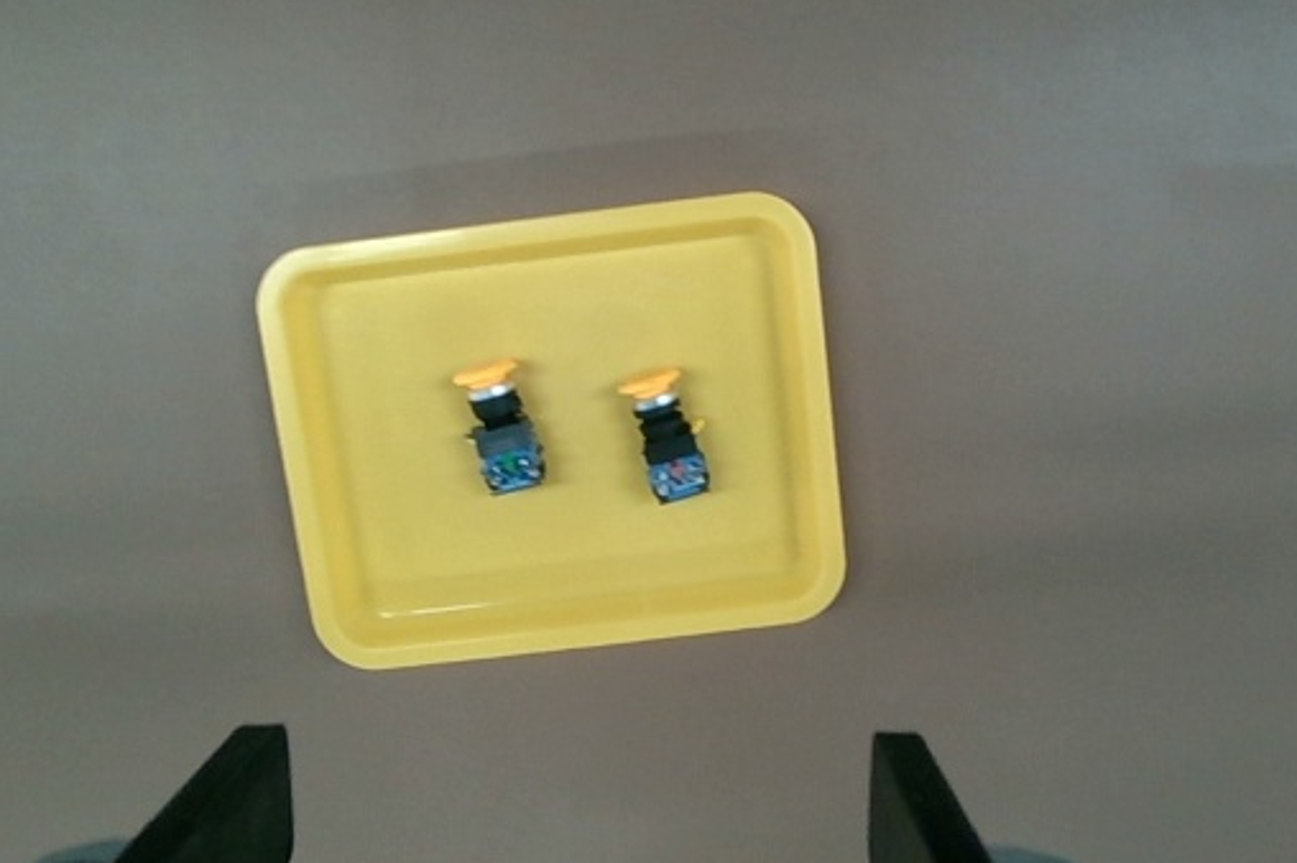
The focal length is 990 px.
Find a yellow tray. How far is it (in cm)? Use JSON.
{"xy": [427, 570], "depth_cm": 64.1}
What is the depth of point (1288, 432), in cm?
62.3
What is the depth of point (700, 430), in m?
0.626
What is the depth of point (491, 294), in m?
0.614
